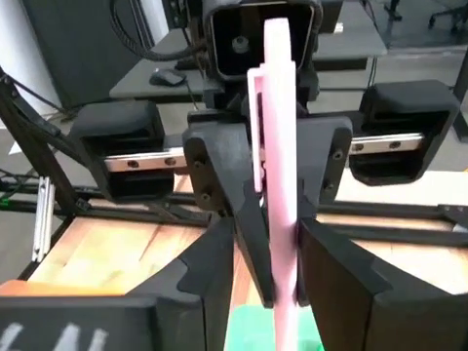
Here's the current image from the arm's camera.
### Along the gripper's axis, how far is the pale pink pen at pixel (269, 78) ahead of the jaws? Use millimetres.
6 millimetres.

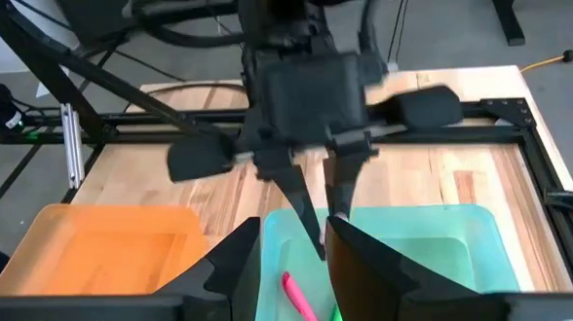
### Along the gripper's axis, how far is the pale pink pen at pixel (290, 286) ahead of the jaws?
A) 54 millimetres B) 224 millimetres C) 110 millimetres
B)

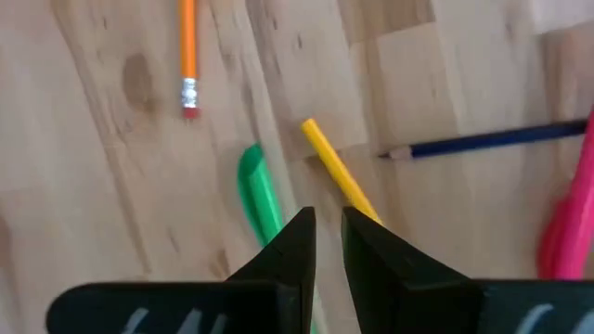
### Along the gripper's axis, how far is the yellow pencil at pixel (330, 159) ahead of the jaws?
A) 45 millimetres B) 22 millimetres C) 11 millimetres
A)

